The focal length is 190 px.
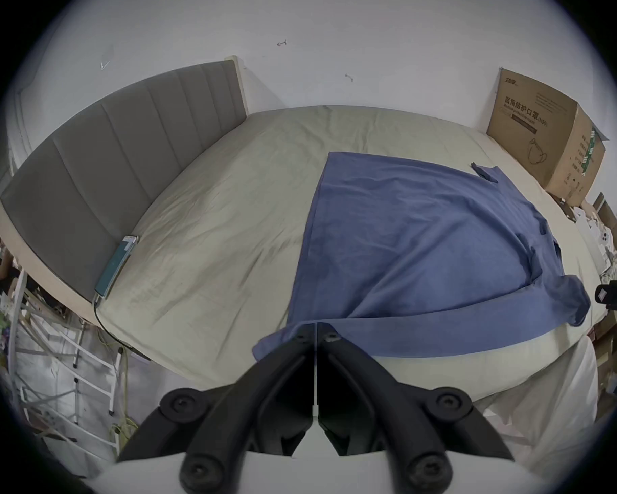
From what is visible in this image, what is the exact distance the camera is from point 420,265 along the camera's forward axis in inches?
8.96

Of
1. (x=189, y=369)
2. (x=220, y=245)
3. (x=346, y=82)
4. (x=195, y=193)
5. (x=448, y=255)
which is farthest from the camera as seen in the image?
(x=346, y=82)

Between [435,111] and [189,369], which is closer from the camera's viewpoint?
[189,369]

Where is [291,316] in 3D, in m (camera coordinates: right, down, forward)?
(-0.020, 0.080, 0.213)

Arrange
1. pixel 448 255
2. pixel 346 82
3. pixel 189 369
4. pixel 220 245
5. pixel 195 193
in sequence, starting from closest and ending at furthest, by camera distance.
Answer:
pixel 189 369
pixel 448 255
pixel 220 245
pixel 195 193
pixel 346 82

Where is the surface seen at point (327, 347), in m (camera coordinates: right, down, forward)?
(0.009, 0.047, 0.081)

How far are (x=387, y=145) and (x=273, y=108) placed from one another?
0.786 meters

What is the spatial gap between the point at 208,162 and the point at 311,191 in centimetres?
40.0

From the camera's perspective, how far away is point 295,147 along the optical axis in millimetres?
499

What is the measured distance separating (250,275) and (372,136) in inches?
21.70

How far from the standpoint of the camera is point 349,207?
317 mm

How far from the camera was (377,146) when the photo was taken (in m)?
0.474

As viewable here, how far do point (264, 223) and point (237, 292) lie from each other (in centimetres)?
12.6

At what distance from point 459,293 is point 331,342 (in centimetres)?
21.8

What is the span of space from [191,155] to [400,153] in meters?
0.675

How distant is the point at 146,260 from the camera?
28.8cm

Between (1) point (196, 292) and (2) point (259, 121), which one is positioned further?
(2) point (259, 121)

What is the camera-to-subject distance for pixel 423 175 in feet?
1.178

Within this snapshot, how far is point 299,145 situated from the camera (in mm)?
503

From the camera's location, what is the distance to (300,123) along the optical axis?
0.659 meters

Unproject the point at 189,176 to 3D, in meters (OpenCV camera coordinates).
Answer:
(-0.357, -0.210, 0.481)

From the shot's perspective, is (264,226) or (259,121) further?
(259,121)

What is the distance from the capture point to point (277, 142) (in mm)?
535
